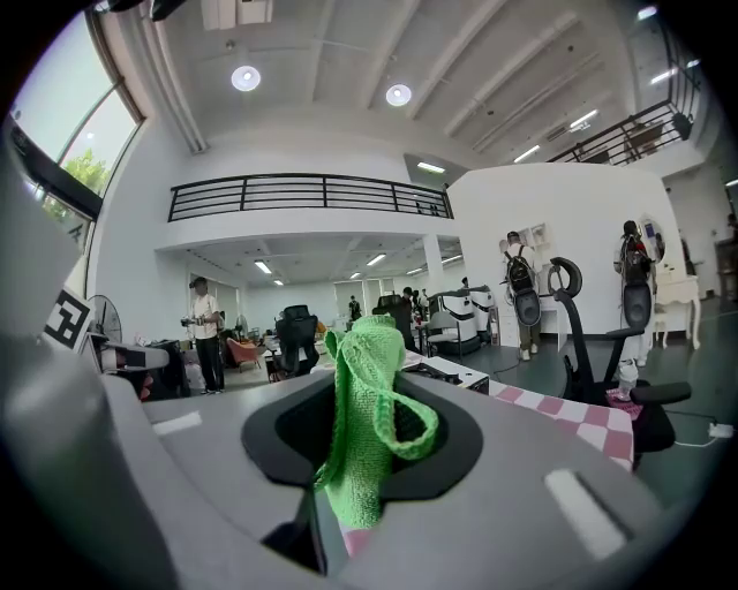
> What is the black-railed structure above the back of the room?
A balcony
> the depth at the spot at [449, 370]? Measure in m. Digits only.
0.52
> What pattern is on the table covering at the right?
It has a pink and white checkered pattern.
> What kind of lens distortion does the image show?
The image has strong fisheye distortion with dark, rounded corners.
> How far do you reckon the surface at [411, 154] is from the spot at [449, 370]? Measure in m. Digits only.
5.57
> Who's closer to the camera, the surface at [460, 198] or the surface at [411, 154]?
surface at [460, 198]
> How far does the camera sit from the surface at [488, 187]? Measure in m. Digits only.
2.80
